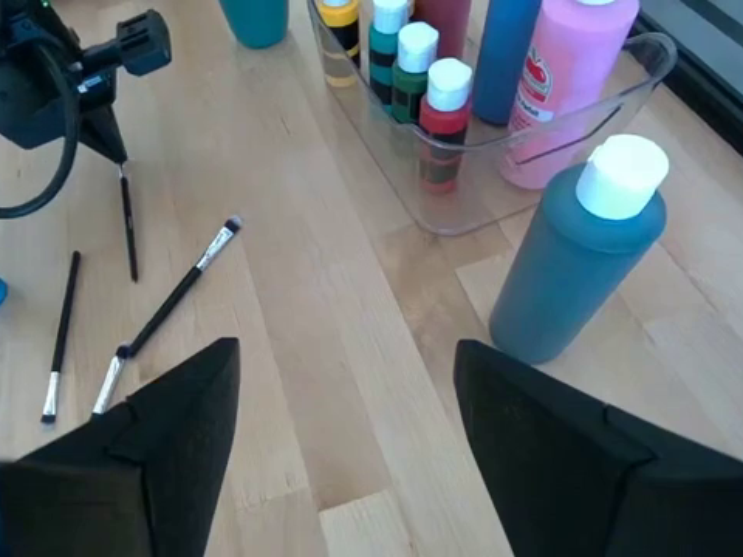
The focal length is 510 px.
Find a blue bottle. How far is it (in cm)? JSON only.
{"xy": [598, 222], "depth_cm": 20.7}
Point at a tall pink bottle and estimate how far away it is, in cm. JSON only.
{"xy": [581, 25], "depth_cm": 27.1}
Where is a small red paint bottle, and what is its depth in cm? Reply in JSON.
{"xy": [443, 116], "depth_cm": 33.3}
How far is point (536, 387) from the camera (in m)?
0.081
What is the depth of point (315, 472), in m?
0.306
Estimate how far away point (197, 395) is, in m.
0.077
